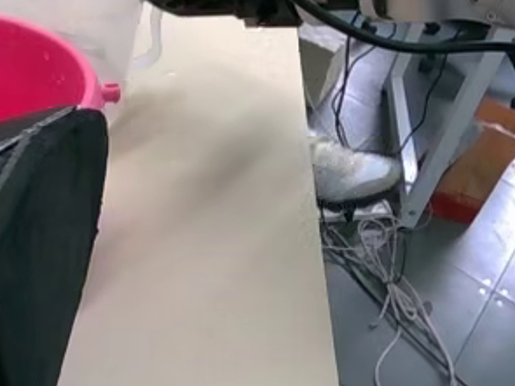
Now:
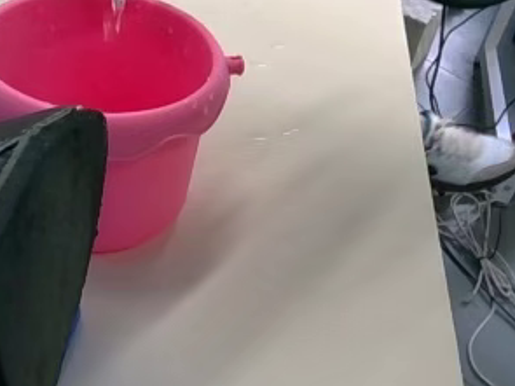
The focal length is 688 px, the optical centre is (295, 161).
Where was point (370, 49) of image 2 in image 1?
[263, 77]
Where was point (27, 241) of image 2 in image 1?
on the gripper
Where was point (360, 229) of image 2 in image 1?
[244, 257]
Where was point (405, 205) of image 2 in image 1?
[291, 232]
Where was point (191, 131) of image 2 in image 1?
hidden
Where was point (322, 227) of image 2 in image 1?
[205, 256]
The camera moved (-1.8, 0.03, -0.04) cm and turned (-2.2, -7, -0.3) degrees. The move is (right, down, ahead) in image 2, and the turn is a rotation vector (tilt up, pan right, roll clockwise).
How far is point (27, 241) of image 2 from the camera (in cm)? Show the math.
Same point in image 1: it moves with the camera, so can't triangulate
Depth ~ 6.8 cm
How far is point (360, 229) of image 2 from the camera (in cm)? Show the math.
Same point in image 1: (244, 257)
Lens distortion: small
With the camera's turn undone = (244, 257) rotated by (2.2, 7, 0.3) degrees = (328, 230)
Shift in x = 328 - 360 = -32 px
Pixels from centre = 328 - 295 = 33 px
Depth = (focal length * move right - pixels from centre * move ahead) / shift = (688 * (-1.8) - 33 * (-0.04)) / (-32) = (-1238.4 - (-1.32)) / (-32) = -1237.08 / (-32) = 38.7 cm
